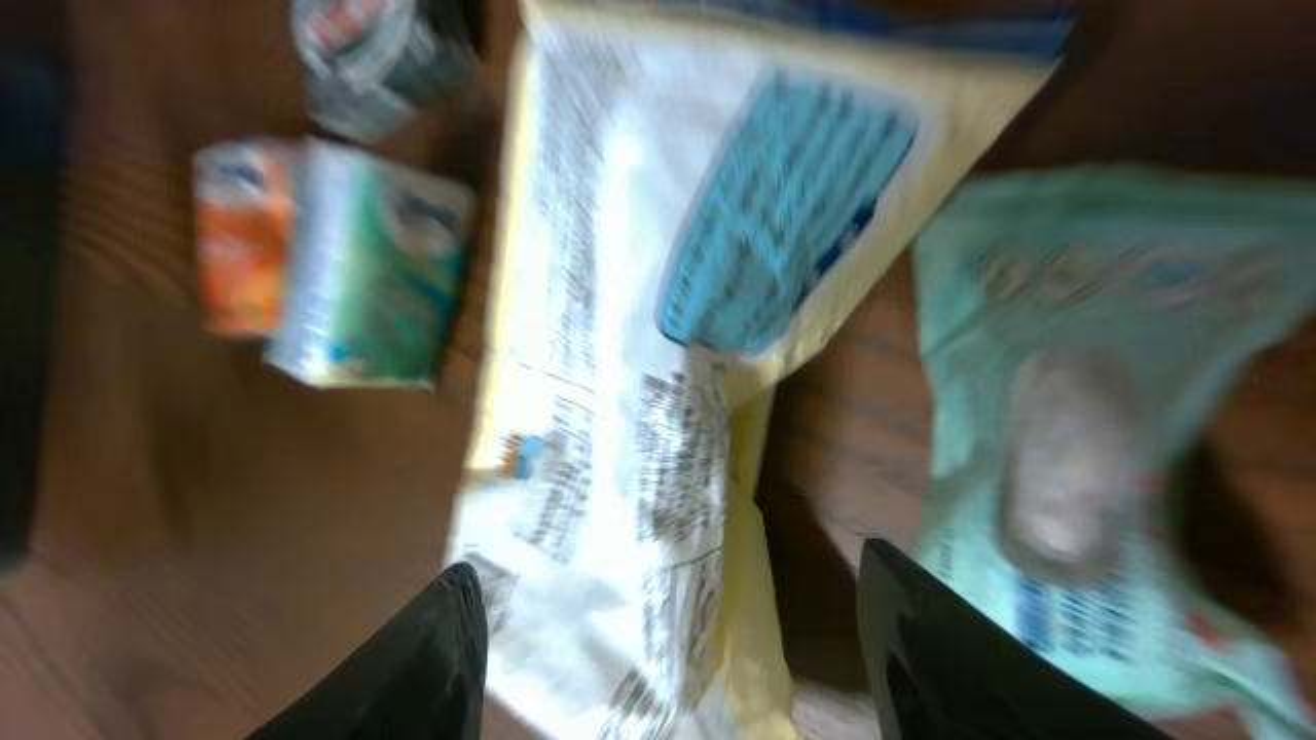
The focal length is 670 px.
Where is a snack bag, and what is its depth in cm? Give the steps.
Location: (243, 171)
Opposite edges: (245, 140), (245, 334)
Size in pixels = 334 - 140 = 194 px
Physical size ≈ 7.6 cm
Distance = focal length · physical size / size in pixels = 670 · 7.6 / 194 = 26.2 cm
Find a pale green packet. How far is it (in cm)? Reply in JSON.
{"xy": [1113, 274], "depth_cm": 12.4}
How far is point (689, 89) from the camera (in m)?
0.14
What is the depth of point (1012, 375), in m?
0.13
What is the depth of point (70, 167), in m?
0.38
